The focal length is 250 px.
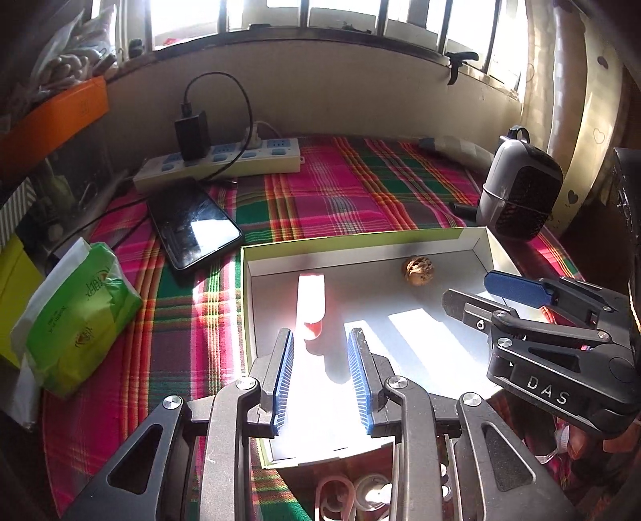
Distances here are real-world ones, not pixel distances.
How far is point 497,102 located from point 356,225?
555mm

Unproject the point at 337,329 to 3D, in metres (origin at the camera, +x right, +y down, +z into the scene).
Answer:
(0.012, 0.042, 0.177)

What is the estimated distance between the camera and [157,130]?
322mm

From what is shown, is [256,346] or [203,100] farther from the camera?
[203,100]

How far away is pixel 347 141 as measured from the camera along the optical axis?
16.27 inches

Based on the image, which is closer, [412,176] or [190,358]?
[190,358]

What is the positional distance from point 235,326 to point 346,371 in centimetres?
8.7

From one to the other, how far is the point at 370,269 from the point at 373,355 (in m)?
0.126

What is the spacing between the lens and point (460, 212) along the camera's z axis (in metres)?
0.289

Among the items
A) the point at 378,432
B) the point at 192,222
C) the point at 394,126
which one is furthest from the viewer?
the point at 394,126

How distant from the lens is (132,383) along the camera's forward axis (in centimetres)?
13.4

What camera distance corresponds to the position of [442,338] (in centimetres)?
17.6

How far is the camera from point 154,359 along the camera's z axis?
0.150 m

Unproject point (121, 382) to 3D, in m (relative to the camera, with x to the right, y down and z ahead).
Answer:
(-0.155, 0.086, 0.132)

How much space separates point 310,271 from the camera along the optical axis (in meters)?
0.208

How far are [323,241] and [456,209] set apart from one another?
8.57 inches

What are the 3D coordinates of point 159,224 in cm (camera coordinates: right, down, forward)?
(-17.9, -5.4, 22.9)

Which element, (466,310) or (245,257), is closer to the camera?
(466,310)

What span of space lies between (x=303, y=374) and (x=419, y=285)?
0.125m

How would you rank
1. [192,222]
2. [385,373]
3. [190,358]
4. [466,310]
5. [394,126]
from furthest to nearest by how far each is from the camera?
[394,126], [192,222], [190,358], [466,310], [385,373]

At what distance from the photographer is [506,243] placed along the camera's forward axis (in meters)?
0.261

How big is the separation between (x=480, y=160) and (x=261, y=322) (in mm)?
463

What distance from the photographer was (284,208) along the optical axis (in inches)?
10.36
